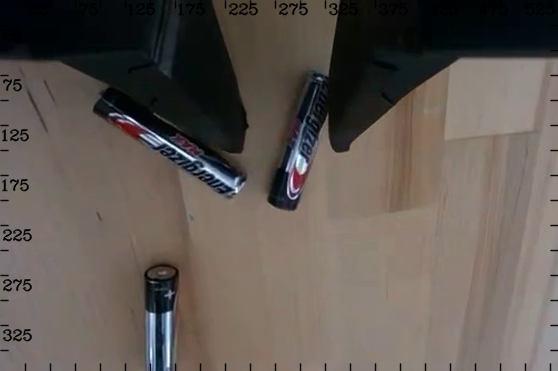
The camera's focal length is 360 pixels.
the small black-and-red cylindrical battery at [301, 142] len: 4 cm
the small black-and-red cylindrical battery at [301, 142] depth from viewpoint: 11 cm
